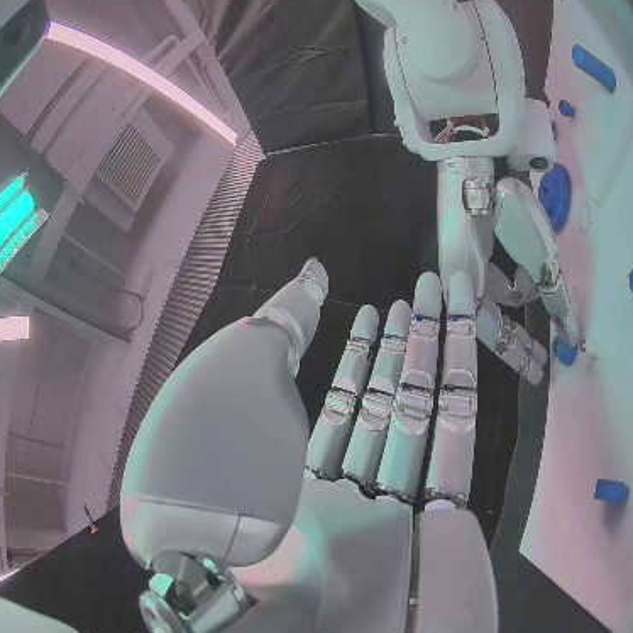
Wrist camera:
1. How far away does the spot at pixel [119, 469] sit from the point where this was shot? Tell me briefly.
Measured from the camera, the spot at pixel [119, 469] is 101.3 centimetres away.
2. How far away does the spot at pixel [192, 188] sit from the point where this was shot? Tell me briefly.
Measured from the camera, the spot at pixel [192, 188] is 170.1 centimetres away.
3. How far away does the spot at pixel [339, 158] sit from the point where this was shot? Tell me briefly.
Measured from the camera, the spot at pixel [339, 158] is 114.8 centimetres away.
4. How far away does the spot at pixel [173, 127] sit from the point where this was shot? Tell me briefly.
Measured from the camera, the spot at pixel [173, 127] is 171.2 centimetres away.
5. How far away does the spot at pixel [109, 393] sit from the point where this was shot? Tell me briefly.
Measured from the camera, the spot at pixel [109, 393] is 124.2 centimetres away.
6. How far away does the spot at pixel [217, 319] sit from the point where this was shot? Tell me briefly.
Measured from the camera, the spot at pixel [217, 319] is 106.1 centimetres away.
